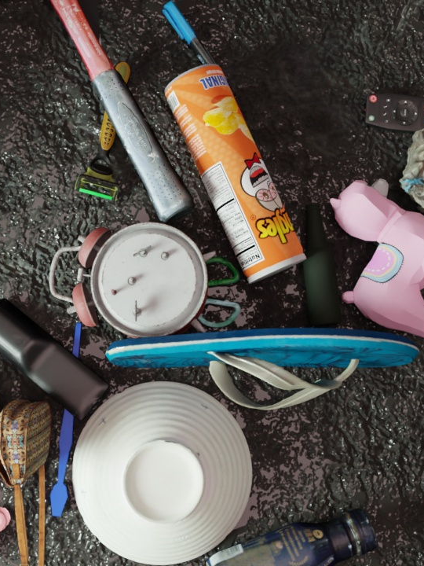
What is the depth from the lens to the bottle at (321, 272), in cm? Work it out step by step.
Edge pixels: (312, 203), (325, 326)
Physical size across the view: about 12.4 cm
Size in the image = sqrt((325 - 312)^2 + (326 - 203)^2) = 124 px
Focal length: about 720 px
Distance = focal length * physical size / size in the image = 720 * 12.4 / 124 = 72.0 cm
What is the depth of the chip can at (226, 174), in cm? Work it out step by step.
Edge pixels: (187, 70), (278, 272)
Physical size across the view: about 22.0 cm
Size in the image = sqrt((278 - 187)^2 + (272 - 70)^2) = 222 px
Distance = focal length * physical size / size in the image = 720 * 22.0 / 222 = 71.4 cm
